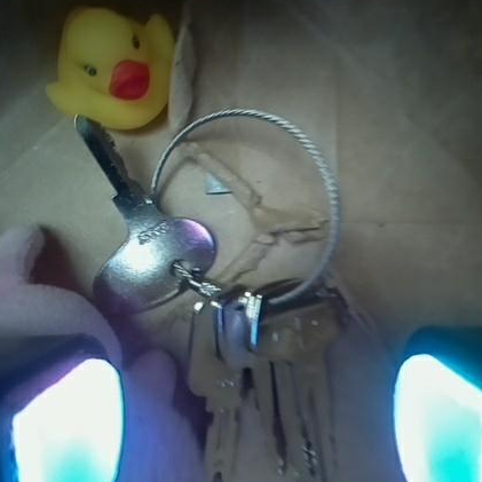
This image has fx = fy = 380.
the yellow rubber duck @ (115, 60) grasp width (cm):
3
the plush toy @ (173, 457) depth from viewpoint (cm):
9
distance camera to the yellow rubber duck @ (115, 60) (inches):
3
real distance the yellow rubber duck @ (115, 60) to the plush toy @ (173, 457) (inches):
4
